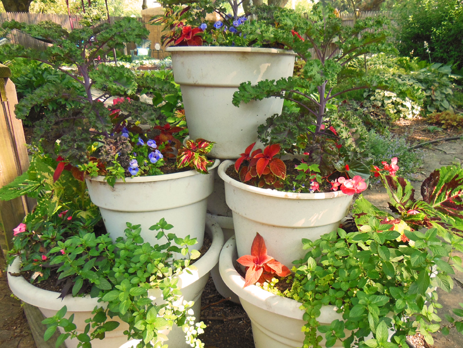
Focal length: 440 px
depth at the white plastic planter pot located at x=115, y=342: 107 centimetres
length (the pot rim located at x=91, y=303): 47 centimetres
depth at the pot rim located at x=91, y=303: 100 centimetres
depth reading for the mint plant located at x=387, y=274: 89 centimetres
